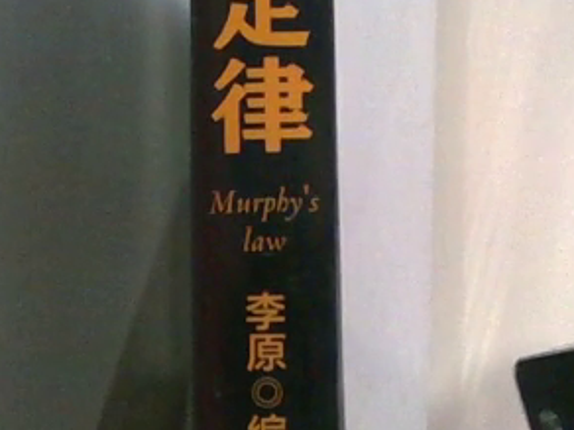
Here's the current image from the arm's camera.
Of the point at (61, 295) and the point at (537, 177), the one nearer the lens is the point at (61, 295).
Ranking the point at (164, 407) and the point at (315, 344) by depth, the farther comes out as the point at (164, 407).
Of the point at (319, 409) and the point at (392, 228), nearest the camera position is the point at (319, 409).
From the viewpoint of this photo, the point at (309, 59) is 68 millimetres away.
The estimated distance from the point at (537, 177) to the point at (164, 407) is 453 millimetres.
